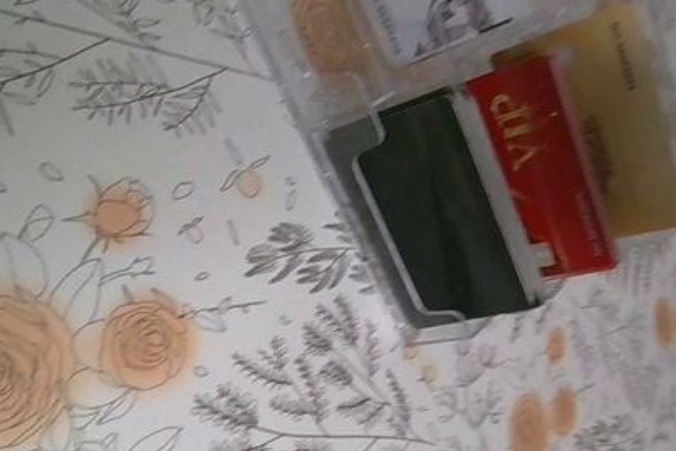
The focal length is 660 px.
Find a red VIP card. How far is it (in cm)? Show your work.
Position in the image: (525, 111)
Endpoints: (508, 66), (582, 272)
Apparent size = sqrt((582 - 508)**2 + (272 - 66)**2) = 219 px
True size ~ 8.6 cm
Distance = focal length * true size / apparent size = 660 * 8.6 / 219 = 25.9 cm
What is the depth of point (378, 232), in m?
0.268
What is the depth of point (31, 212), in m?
0.171
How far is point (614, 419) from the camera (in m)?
0.428
